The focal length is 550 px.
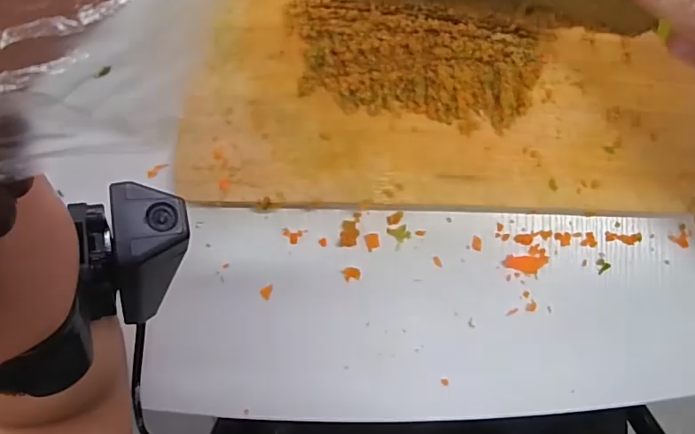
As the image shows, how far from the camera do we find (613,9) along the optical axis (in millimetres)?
222

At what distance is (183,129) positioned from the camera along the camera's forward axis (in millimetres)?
277

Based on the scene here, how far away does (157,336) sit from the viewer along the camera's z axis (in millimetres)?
292

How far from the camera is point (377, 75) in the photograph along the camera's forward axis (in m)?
0.265

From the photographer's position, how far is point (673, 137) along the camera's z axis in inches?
10.08

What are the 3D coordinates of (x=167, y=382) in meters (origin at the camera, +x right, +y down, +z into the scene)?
(-0.106, 0.093, 0.292)

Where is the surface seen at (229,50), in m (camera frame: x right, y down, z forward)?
(-0.064, -0.088, 0.277)

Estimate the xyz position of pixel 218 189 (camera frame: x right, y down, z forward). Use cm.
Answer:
(-6.6, -1.4, 27.2)

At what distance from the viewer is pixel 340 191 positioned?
0.268 metres

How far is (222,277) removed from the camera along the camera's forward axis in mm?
289

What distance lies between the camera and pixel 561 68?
0.859 ft

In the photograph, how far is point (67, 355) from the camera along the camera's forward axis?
174mm
